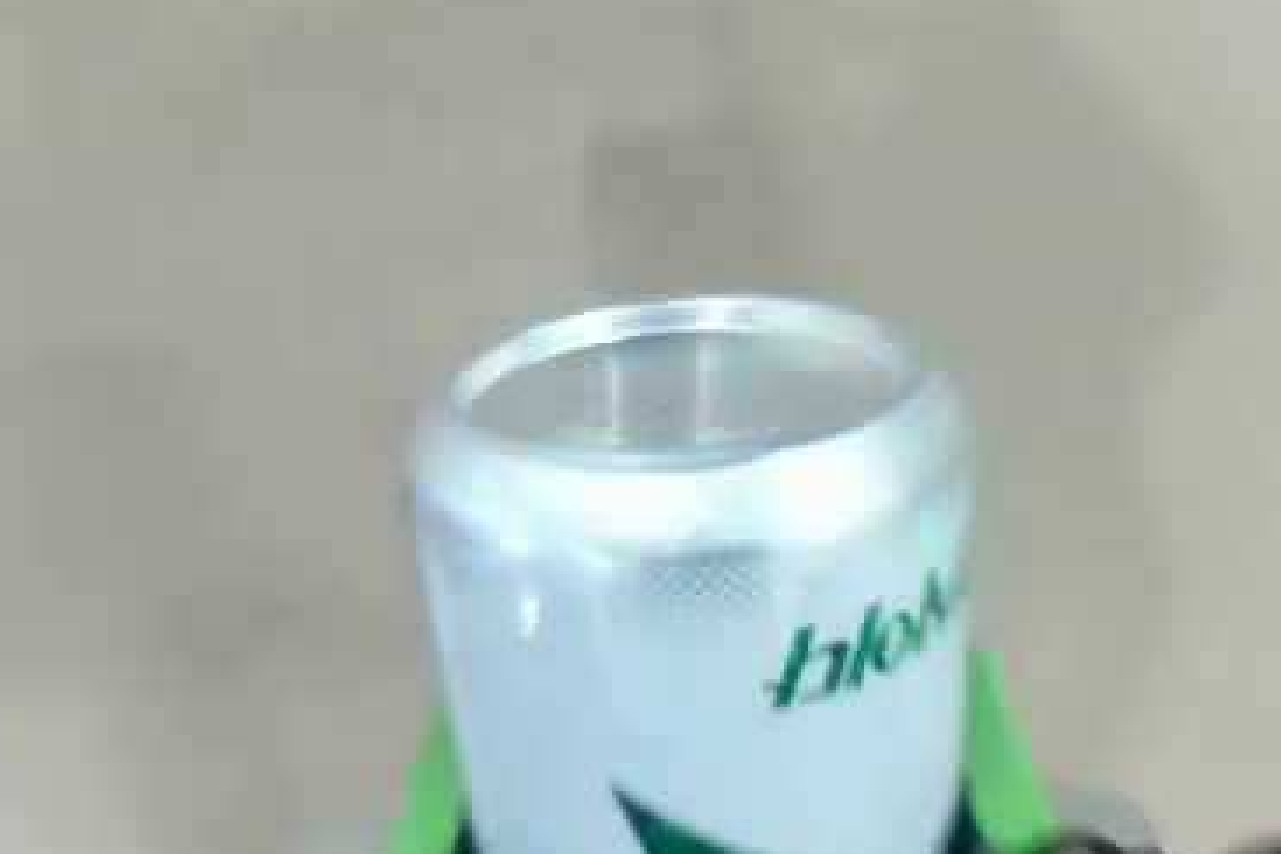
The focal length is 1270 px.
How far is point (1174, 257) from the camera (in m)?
0.24
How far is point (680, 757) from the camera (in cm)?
9.9
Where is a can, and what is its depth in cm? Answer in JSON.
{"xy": [691, 509], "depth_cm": 9.5}
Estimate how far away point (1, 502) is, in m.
0.28
